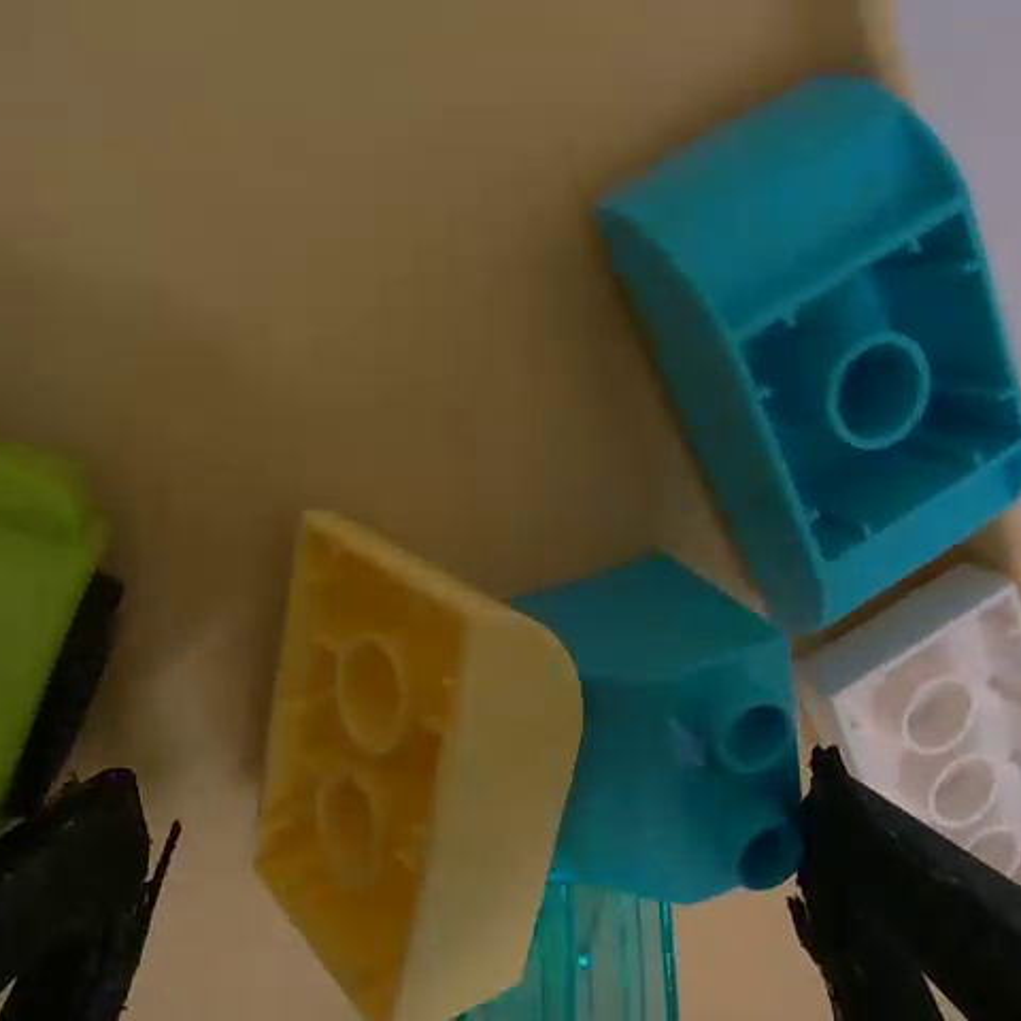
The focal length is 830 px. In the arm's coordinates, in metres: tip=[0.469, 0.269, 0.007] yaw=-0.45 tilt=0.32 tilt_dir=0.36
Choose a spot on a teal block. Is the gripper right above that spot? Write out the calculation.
Teal block: at (677, 732)
Spot straight below the gripper: (464, 819)
Error right in the image ≈ 0.022 m
Error up in the image ≈ 0.012 m
Image right, in the arm's axes = (cos(yaw), sin(yaw)) = (cos(-0.45), sin(-0.45)) = (0.900, -0.435)
Image up, in the arm's axes = (-sin(yaw), cos(yaw)) = (0.435, 0.900)
Move = error right * image right + error up * image up = 0.022 * (0.900, -0.435) + 0.012 * (0.435, 0.900) = (0.025, 0.001) m
Target = tip + move = (0.469, 0.269) + (0.025, 0.001) = (0.494, 0.270) m
Length of the move = sqrt(0.025^2 + 0.001^2) = 0.025 m
Lined up (within 0.02 m)? 0.025 >= 0.02, so no
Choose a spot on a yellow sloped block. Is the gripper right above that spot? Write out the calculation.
Yellow sloped block: at (422, 785)
Spot straight below the gripper: (464, 819)
Error right in the image ≈ -0.006 m
Error up in the image ≈ 0.010 m
Image right, in the arm's axes = (cos(yaw), sin(yaw)) = (cos(-0.45), sin(-0.45)) = (0.900, -0.435)
Image up, in the arm's axes = (-sin(yaw), cos(yaw)) = (0.435, 0.900)
Move = error right * image right + error up * image up = -0.006 * (0.900, -0.435) + 0.010 * (0.435, 0.900) = (-0.001, 0.012) m
Target = tip + move = (0.469, 0.269) + (-0.001, 0.012) = (0.468, 0.281) m
Length of the move = sqrt((-0.001)^2 + 0.012^2) = 0.012 m
Lined up (within 0.02 m)? 0.012 < 0.02, so yes
